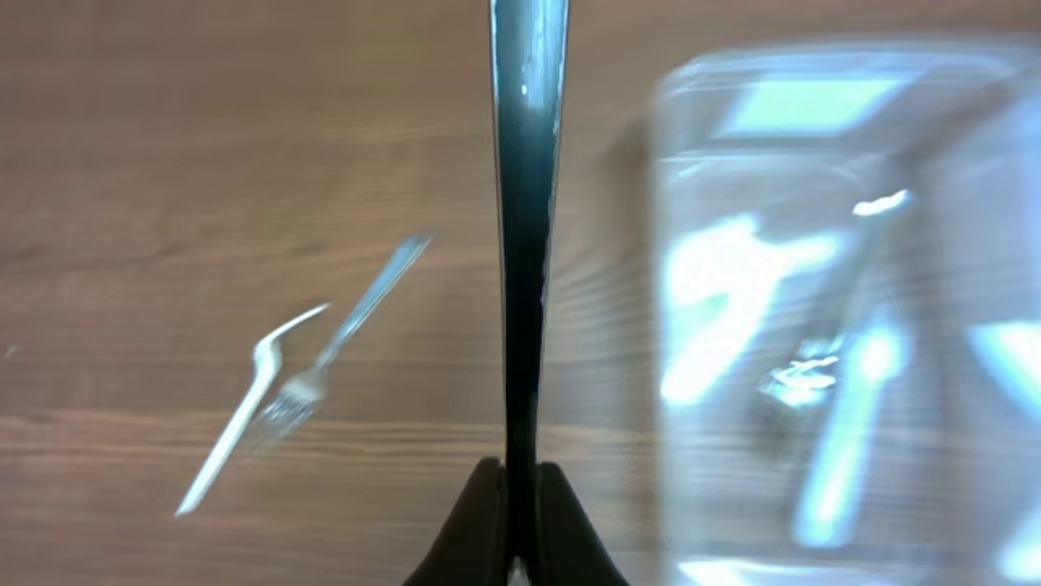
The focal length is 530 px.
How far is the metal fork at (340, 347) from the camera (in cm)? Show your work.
Actual size ≈ 19.3 cm
Endpoints: (251, 455), (430, 240)
Size in the image = √((430 - 251)² + (455 - 240)²) = 280 px
Depth = focal length · actual size / size in the image = 530 · 19.3 / 280 = 36.5 cm
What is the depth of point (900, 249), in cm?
34.8
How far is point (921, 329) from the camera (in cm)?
34.1
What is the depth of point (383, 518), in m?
0.350
